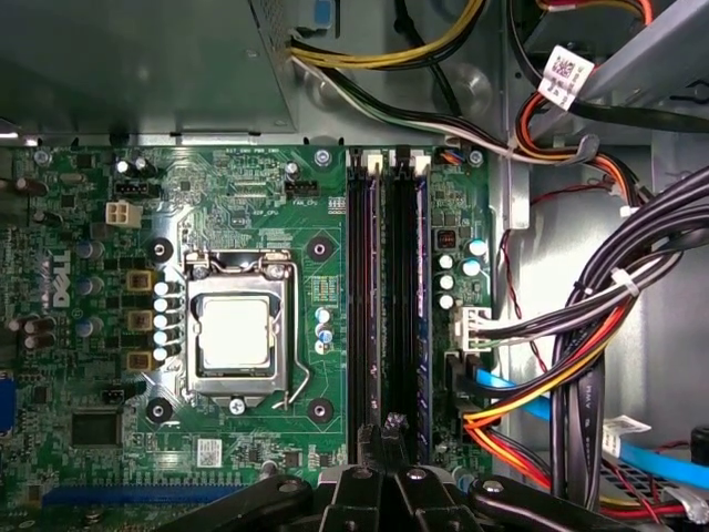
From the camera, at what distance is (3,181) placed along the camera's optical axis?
0.19m

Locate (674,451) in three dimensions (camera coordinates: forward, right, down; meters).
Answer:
(0.215, 0.159, 0.090)

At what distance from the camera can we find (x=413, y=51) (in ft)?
0.59

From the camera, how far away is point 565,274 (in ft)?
0.74

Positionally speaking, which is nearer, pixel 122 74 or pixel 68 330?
pixel 122 74

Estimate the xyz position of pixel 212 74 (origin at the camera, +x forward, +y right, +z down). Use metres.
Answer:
(0.157, -0.051, -0.071)

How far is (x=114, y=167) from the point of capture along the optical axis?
206mm

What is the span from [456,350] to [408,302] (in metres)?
0.03

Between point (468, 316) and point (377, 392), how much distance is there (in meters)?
0.05

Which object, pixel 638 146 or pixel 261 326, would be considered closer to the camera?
pixel 261 326

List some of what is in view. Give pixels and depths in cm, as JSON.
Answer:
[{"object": "motherboard", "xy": [255, 188], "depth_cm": 20.8}]

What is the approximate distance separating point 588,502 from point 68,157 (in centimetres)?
25.8

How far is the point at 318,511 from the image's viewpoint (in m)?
0.10

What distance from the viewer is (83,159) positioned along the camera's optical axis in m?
0.21

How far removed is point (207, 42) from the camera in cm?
13.6

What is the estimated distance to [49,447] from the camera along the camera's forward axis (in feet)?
0.66

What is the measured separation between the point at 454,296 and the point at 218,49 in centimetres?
13.9

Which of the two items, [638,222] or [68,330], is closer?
[638,222]
